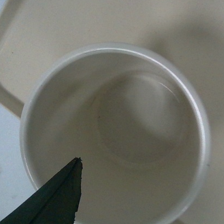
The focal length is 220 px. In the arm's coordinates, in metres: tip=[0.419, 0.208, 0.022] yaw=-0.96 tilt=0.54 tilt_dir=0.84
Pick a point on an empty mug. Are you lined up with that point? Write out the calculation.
Empty mug: pixel (117, 141)
Spot straight below the gripper: (166, 137)
Gap right in the picture ≈ -0.042 m
Gap up in the picture ≈ -0.005 m
Picture right, in the arm's axes = (cos(yaw), sin(yaw)) = (cos(-0.96), sin(-0.96)) = (0.574, -0.819)
Picture up, in the arm's axes = (-sin(yaw), cos(yaw)) = (0.819, 0.574)
Move = gap right × picture right + gap up × picture up = -0.042 × (0.574, -0.819) + (-0.005) × (0.819, 0.574) = (-0.028, 0.032) m
Target = tip + move = (0.419, 0.208) + (-0.028, 0.032) = (0.391, 0.240) m
Length of the move = √((-0.028)² + 0.032²) = 0.043 m
Lined up (within 0.02 m)? 0.043 ≥ 0.02, so no
